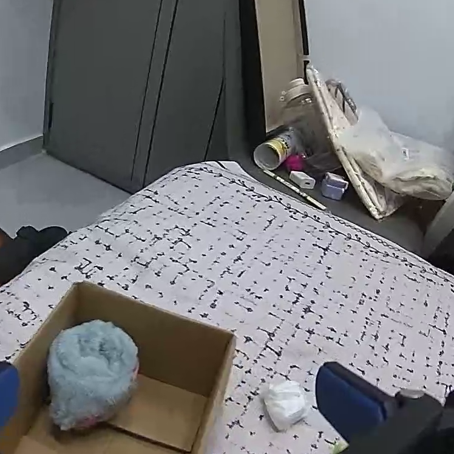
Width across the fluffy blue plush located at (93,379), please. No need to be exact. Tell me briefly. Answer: About 8 centimetres.
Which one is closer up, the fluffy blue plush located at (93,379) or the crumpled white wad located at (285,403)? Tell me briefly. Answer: Should be the fluffy blue plush.
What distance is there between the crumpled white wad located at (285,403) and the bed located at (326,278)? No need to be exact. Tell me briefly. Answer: Approximately 26 centimetres.
